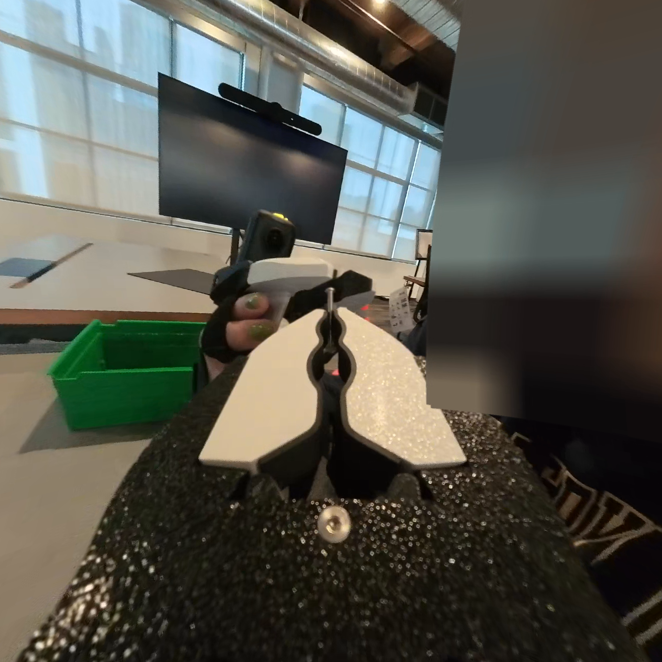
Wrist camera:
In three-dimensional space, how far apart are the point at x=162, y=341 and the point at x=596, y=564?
roughly 68.7 centimeters

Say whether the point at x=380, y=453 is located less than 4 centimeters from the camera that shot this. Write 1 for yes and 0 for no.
0

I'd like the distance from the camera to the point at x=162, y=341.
It's roughly 59.3 centimeters from the lens.

